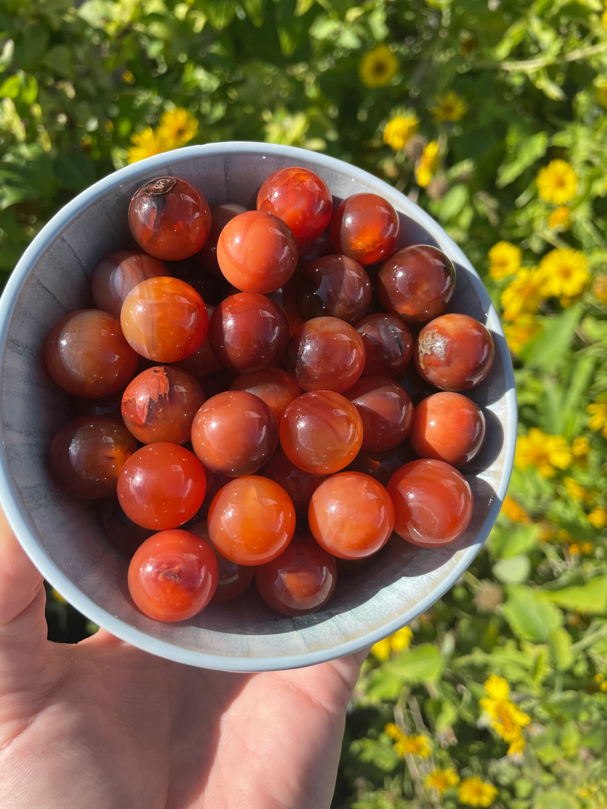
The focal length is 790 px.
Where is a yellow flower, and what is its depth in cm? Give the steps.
Location: (542, 452)
Endpoints: (516, 447), (570, 458)
Size in the image = √((570 - 516)² + (458 - 447)²) = 55 px
Real size ≈ 4.0 cm
Depth = focal length · real size / size in the image = 790 · 4.0 / 55 = 57.5 cm
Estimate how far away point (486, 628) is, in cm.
62.0
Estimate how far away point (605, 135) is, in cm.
58.2
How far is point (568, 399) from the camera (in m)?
0.60
